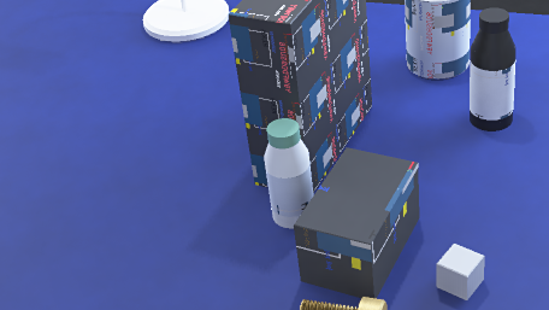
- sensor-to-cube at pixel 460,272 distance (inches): 31.6
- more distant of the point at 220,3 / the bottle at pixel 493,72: point at 220,3
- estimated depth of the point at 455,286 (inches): 32.1
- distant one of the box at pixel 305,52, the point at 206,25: point at 206,25
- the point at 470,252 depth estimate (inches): 32.3
